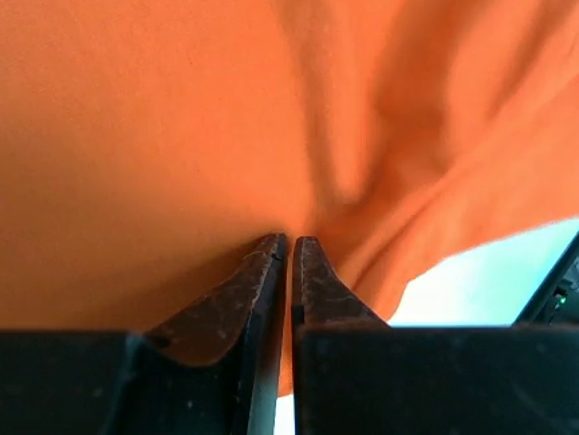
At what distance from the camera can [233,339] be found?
0.078 metres

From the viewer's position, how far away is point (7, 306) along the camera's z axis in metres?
0.101

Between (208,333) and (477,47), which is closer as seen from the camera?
(208,333)

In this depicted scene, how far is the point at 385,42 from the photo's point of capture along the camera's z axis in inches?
6.16

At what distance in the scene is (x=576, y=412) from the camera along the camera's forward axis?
0.104 ft

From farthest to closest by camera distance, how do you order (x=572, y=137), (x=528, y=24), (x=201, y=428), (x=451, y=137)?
(x=572, y=137), (x=528, y=24), (x=451, y=137), (x=201, y=428)

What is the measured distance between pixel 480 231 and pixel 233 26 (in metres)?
0.170

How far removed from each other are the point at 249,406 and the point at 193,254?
0.054m

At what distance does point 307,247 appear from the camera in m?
0.132

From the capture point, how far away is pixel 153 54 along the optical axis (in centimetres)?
10.1

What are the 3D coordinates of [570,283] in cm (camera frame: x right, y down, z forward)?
(24.5, 5.8, 45.1)

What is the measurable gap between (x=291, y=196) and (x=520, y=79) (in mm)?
124

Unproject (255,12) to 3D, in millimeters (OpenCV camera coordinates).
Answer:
(-8, -46, 115)

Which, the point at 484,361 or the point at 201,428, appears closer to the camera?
the point at 484,361

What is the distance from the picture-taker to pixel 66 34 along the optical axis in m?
0.088

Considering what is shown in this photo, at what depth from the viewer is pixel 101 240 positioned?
0.110 m

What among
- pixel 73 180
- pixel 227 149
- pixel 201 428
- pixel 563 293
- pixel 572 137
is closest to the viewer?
pixel 201 428

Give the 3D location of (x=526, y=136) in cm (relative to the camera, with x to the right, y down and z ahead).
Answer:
(11.1, -3.8, 24.0)

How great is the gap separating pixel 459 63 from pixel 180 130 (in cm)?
10.6

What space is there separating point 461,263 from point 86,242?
21.1 centimetres

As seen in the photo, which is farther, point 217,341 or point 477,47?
point 477,47

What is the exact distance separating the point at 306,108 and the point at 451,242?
0.355 ft

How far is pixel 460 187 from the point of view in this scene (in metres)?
0.203
